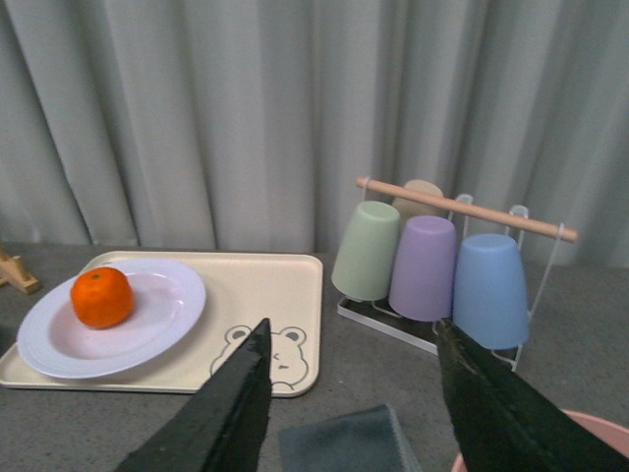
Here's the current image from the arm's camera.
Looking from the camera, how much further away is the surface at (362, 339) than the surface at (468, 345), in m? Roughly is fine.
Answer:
0.43 m.
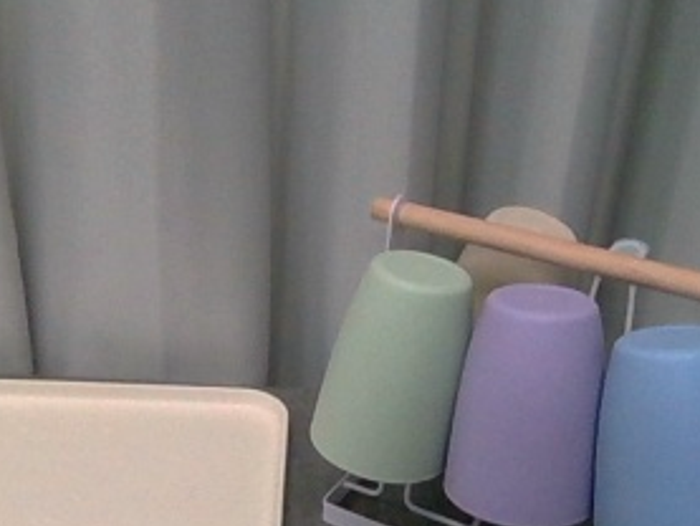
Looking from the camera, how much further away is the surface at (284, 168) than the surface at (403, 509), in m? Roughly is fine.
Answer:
0.11 m.
